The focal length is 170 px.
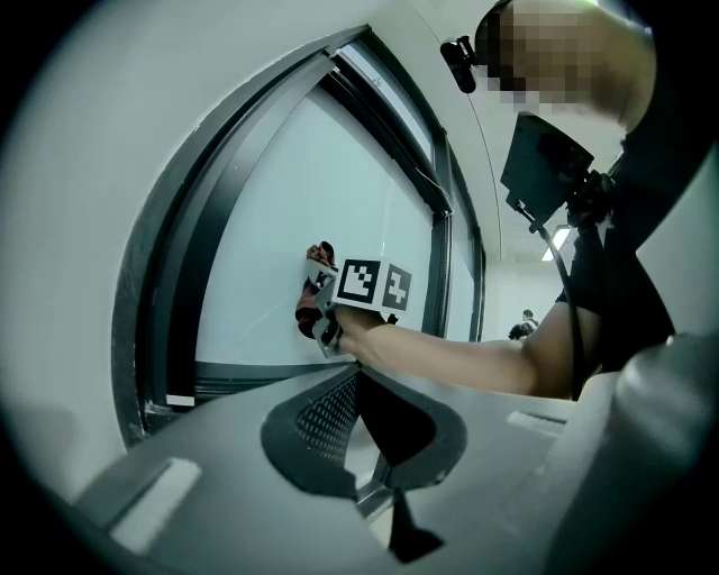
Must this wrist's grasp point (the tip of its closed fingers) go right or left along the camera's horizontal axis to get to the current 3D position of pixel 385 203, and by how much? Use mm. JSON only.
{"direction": "right", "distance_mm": 82}

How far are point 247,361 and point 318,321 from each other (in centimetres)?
15.8

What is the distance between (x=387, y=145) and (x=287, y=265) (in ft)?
1.869

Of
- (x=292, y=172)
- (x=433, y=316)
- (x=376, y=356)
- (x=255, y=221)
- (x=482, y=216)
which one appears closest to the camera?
(x=376, y=356)

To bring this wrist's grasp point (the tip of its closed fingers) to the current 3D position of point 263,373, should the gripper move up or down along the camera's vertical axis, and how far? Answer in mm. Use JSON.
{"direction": "down", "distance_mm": 100}

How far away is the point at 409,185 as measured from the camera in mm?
678

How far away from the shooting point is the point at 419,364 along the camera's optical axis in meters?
0.168

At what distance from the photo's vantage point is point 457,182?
149.1cm

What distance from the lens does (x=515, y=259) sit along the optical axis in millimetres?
2716

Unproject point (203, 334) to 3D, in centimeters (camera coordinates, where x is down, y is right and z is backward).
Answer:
(8.0, -24.9, -20.9)

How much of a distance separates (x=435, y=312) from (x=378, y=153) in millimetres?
710

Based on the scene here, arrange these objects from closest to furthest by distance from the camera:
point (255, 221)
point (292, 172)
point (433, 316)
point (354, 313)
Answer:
point (354, 313)
point (255, 221)
point (292, 172)
point (433, 316)

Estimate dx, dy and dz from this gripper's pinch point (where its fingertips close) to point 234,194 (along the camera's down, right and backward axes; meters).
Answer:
(-0.165, -0.164, -0.058)

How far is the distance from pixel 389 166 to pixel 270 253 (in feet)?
1.822

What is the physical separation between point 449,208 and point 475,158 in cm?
110.8

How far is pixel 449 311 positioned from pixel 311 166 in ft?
2.709

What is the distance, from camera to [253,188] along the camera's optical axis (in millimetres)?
258

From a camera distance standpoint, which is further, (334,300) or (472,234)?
(472,234)

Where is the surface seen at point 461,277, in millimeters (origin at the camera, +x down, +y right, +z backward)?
(-58, 912, -1395)

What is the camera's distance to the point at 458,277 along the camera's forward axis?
1326 millimetres

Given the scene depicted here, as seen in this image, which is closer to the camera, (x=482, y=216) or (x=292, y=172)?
(x=292, y=172)

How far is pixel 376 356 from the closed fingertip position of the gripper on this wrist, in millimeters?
85

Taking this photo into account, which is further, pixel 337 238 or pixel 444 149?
pixel 444 149

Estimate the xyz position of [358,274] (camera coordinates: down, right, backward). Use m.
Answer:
(-0.012, -0.001, -0.202)

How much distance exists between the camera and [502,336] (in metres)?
2.432

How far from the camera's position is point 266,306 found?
0.287m

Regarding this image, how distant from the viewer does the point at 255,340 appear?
27.0 cm
